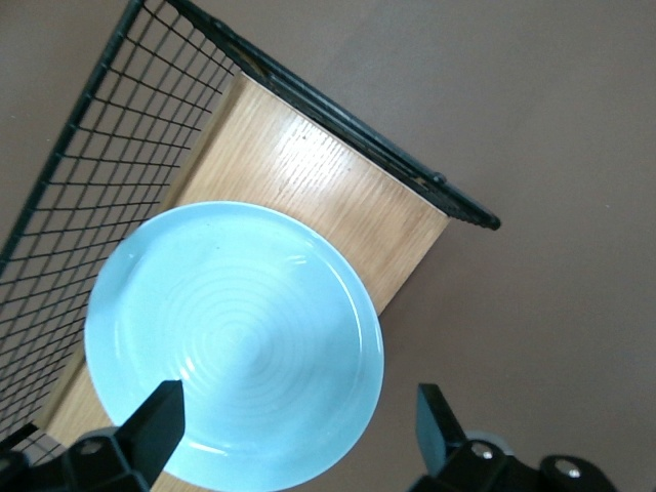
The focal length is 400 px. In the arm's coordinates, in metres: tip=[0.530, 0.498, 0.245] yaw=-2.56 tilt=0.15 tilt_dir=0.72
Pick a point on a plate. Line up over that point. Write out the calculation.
Plate: at (236, 338)
Spot straight below the gripper: (331, 324)
Offset right in the image ~ -0.062 m
Offset up in the image ~ -0.012 m
Image right, in the arm's axes = (cos(yaw), sin(yaw)) = (cos(-2.56), sin(-2.56)) = (-0.836, -0.549)
Image up, in the arm's axes = (-sin(yaw), cos(yaw)) = (0.549, -0.836)
Move = offset right * image right + offset up * image up = -0.062 * (-0.836, -0.549) + (-0.012) * (0.549, -0.836) = (0.045, 0.044) m
New position = tip + move = (0.530, 0.498) + (0.045, 0.044) = (0.575, 0.542) m
Length of the move = sqrt(0.045**2 + 0.044**2) = 0.063 m
Lined up already (within 0.02 m)? 0.063 >= 0.02, so no
